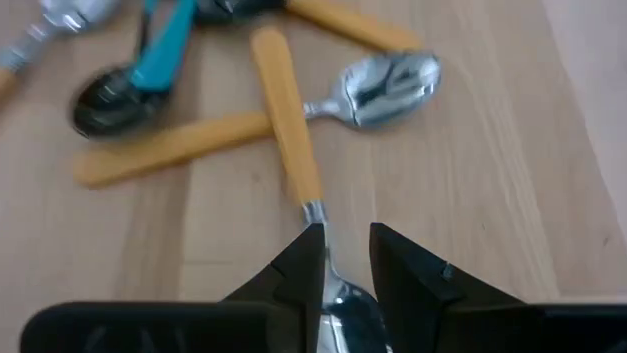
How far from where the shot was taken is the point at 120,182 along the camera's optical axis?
155 mm

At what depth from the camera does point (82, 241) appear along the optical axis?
5.65 inches

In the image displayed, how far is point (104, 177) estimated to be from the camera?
151 millimetres

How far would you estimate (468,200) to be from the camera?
17.3 centimetres

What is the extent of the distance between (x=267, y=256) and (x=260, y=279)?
0.283ft

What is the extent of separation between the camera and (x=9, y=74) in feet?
0.526

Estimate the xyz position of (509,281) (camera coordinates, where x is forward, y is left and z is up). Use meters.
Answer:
(0.160, -0.098, -0.052)

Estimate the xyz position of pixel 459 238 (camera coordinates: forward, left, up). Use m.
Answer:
(0.165, -0.075, -0.032)

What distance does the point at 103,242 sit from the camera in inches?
5.69

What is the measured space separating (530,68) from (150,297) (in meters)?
0.257

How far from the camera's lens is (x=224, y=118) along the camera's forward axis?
16.7cm

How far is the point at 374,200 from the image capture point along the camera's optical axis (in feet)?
0.548

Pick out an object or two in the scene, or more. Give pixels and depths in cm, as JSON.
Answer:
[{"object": "orange-handled spoon", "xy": [288, 128], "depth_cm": 15.6}]

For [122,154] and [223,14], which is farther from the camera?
[223,14]

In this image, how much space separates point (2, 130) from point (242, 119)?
0.115m

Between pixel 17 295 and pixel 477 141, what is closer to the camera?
pixel 17 295

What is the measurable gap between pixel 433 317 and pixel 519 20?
24.6 centimetres

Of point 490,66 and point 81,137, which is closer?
point 81,137
